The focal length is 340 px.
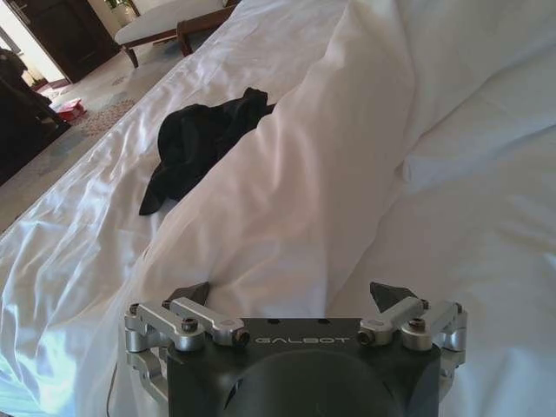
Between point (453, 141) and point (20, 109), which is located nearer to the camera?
point (453, 141)

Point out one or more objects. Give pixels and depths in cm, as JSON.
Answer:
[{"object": "clothes", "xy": [204, 138], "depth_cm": 62.8}]

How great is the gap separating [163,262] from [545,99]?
376 mm

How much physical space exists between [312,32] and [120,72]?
3737 millimetres

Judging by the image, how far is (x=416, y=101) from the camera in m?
0.336

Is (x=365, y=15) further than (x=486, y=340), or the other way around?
(x=365, y=15)

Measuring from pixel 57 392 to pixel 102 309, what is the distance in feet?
0.403

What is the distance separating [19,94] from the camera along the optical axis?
3.020 meters

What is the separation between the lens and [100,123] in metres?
2.991

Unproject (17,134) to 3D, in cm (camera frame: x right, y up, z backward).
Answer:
(-231.1, 70.1, -305.2)

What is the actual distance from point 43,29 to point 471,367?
17.297 feet

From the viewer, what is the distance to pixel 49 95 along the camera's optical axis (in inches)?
178.44

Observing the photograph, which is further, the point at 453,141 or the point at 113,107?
the point at 113,107

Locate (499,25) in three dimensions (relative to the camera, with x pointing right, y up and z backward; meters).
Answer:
(0.218, 0.180, -0.326)

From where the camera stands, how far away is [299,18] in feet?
3.466

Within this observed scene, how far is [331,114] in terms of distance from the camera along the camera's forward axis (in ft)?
0.855

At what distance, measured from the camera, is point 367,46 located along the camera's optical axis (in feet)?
1.058

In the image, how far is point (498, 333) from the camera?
0.740 ft
